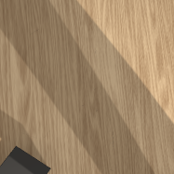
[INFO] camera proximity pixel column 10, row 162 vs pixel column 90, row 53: Pixel column 10, row 162
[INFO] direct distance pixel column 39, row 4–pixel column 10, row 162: 24.6 cm
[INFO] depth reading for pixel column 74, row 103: 44.8 cm
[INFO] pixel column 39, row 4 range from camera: 47.0 cm
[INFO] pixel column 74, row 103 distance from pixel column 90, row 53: 8.9 cm
